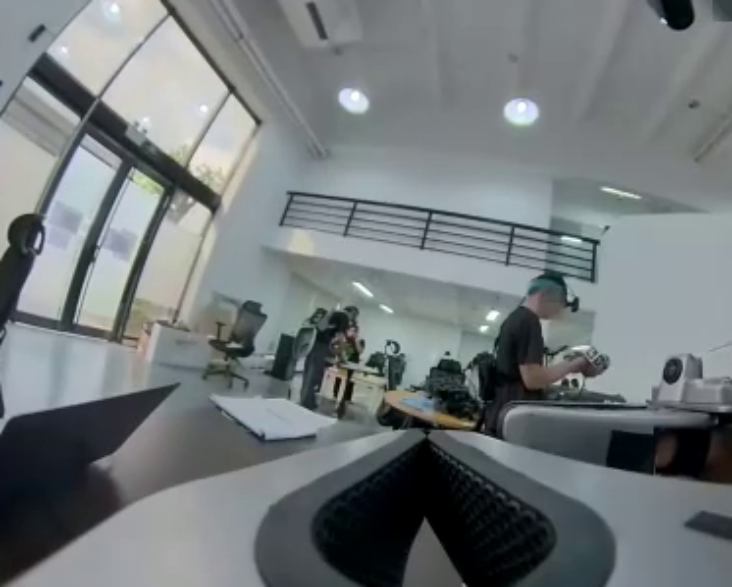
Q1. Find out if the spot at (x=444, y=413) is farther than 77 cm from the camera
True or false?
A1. True

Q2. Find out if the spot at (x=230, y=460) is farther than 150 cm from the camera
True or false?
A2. False

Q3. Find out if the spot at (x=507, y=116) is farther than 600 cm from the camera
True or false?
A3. False

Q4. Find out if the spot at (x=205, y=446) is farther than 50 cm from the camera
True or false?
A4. True

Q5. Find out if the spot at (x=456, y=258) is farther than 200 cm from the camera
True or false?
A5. True

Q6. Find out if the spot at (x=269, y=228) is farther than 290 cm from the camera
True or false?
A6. True

